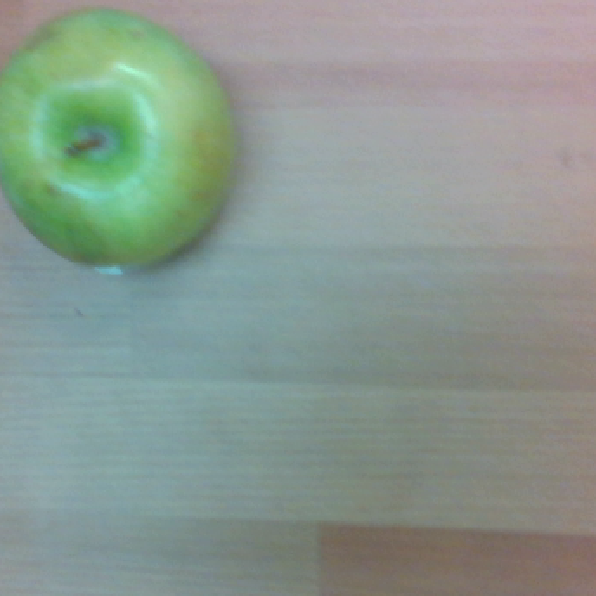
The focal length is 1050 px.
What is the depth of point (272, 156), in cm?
34.4
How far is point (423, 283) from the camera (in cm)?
34.1
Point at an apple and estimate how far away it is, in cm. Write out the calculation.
Position in the image: (110, 136)
Edge pixels: (14, 55), (207, 224)
Size in pixels = √((207 - 14)² + (224 - 55)²) = 257 px
Physical size ≈ 7.4 cm
Depth = focal length · physical size / size in pixels = 1050 · 7.4 / 257 = 30.2 cm
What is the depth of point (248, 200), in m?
0.345
